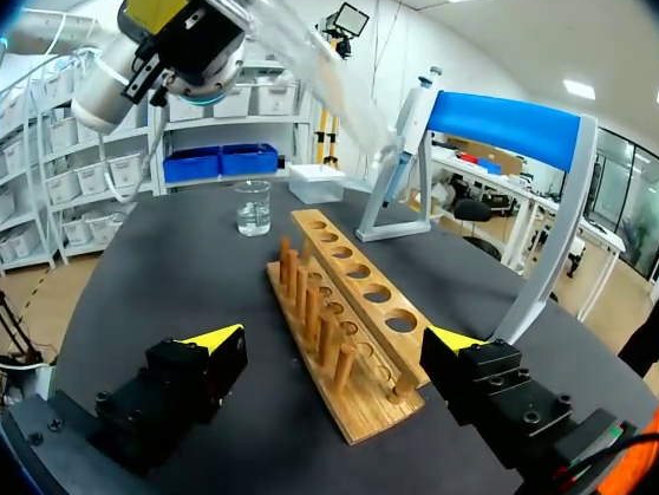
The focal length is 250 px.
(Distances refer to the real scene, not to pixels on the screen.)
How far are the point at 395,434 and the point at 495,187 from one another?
184.4 cm

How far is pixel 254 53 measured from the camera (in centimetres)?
130.4

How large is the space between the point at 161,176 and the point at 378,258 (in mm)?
1730

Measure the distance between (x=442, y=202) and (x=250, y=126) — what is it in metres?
2.227

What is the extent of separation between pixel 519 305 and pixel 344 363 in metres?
0.186

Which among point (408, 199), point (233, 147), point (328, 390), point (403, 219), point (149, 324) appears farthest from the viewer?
point (408, 199)

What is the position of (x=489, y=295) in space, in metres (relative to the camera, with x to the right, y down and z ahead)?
(0.234, 0.073, 0.307)

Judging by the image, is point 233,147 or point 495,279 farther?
point 233,147

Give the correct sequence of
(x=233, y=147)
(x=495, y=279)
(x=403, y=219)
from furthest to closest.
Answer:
1. (x=233, y=147)
2. (x=403, y=219)
3. (x=495, y=279)

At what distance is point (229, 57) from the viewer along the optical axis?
0.166 metres

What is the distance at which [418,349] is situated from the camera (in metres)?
0.132

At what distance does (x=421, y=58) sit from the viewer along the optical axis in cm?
225.0

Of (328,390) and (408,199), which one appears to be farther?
(408,199)

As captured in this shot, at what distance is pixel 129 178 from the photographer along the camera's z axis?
1.348 meters

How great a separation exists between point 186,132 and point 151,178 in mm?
596

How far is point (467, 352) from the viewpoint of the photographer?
69 mm

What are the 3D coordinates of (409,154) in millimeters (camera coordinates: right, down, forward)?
(112, -131, 322)

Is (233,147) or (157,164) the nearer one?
(157,164)

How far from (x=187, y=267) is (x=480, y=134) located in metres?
0.432

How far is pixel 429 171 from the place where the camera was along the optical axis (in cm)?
41.5

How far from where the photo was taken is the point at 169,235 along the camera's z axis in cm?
39.6

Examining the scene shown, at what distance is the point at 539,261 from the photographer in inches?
6.96

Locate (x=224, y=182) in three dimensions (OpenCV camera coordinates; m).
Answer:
(-0.886, -0.544, 1.928)
